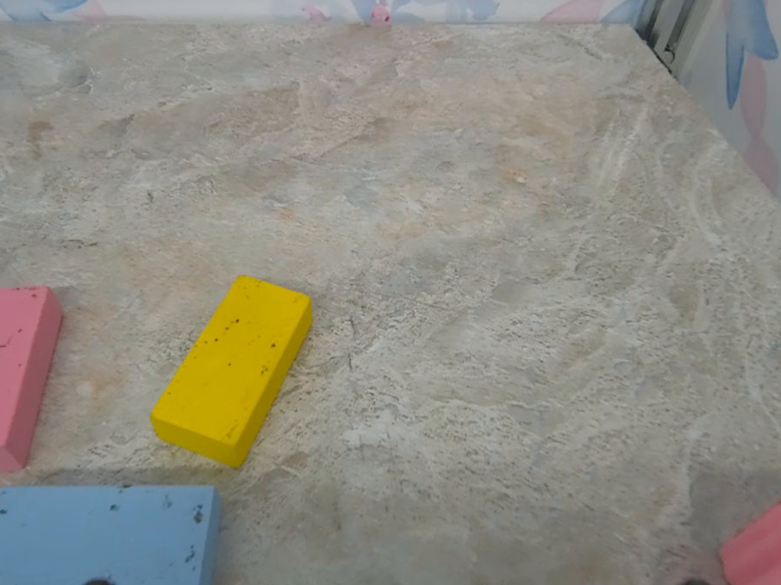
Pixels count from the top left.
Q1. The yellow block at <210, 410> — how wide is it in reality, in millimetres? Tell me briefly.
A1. The yellow block at <210, 410>: about 32 millimetres.

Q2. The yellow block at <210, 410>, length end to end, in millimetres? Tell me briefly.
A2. 61 millimetres, roughly.

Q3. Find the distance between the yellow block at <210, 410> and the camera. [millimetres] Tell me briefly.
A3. I'd say 183 millimetres.

